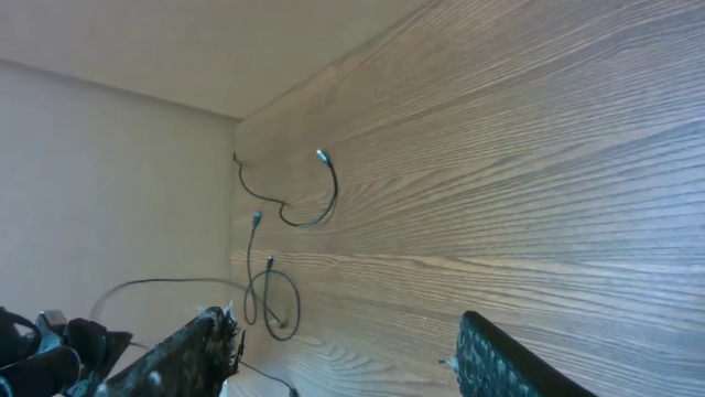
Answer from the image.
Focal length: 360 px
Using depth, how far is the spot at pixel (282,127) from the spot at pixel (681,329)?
Around 76.7 centimetres
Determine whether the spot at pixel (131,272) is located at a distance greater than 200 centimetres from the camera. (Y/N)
N
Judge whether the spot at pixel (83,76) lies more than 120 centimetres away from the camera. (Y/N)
N
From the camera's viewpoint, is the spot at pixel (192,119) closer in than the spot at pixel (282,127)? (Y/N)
N
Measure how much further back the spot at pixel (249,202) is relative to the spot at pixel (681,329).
Around 67.9 centimetres
